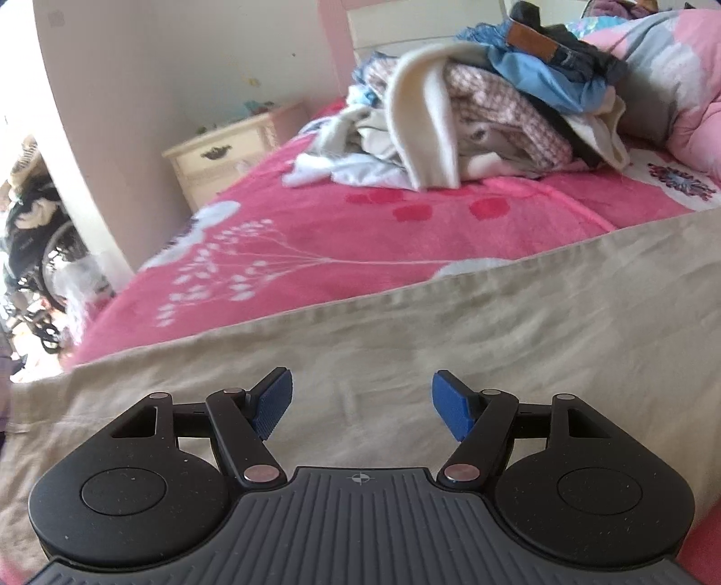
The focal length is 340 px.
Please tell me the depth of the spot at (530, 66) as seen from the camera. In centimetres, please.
roughly 31.2 centimeters
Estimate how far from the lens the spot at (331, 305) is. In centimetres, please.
roughly 24.0 centimeters
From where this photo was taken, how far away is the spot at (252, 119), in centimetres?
roughly 105.1 centimeters
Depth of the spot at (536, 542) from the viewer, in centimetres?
roughly 4.0 centimeters
